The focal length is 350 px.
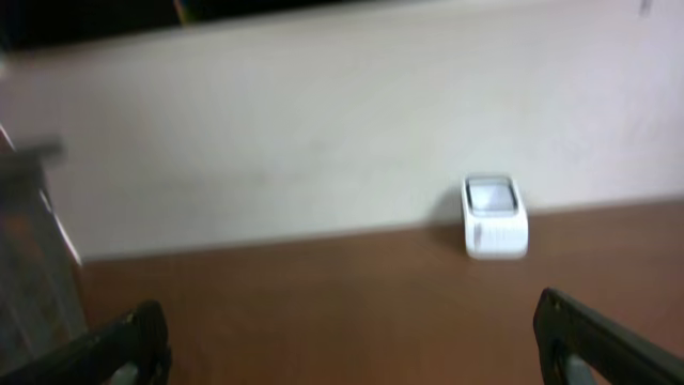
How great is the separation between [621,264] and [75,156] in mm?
918

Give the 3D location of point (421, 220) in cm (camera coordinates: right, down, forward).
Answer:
(14.9, 5.1, 66.9)

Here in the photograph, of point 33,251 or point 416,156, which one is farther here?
point 416,156

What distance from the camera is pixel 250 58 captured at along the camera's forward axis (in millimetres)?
569

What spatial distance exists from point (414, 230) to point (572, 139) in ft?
1.05

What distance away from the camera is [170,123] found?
0.61 meters

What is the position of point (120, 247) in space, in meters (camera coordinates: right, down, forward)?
(-0.458, 0.109, 0.705)

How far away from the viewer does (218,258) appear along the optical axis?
64.4 cm

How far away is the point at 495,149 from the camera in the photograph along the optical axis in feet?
2.02

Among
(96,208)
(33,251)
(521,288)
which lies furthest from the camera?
(96,208)

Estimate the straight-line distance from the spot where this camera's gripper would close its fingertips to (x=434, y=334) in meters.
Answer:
0.36

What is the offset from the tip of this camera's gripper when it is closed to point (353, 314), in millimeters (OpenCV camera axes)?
(13, 125, 362)

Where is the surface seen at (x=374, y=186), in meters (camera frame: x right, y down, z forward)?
(0.057, -0.014, 0.646)

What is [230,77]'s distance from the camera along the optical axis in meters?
0.58

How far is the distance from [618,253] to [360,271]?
0.38m

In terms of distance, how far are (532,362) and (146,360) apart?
96 mm

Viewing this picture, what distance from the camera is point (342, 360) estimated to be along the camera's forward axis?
0.39 m

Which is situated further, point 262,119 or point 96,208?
point 96,208

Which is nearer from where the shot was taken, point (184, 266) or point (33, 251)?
point (33, 251)

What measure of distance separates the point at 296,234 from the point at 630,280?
52.7 centimetres

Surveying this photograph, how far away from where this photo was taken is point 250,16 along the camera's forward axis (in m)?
0.55

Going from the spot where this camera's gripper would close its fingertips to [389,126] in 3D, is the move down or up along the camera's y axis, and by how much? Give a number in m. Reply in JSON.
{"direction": "up", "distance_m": 0.151}

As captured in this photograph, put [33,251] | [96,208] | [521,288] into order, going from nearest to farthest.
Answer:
[33,251]
[521,288]
[96,208]

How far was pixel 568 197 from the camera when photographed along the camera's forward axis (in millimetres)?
646

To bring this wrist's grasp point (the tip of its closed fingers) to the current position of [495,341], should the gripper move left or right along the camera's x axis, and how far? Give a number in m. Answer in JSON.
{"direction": "right", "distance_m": 0.171}

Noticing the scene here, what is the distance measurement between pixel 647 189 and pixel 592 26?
1.060 ft

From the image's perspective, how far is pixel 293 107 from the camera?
1.957 ft
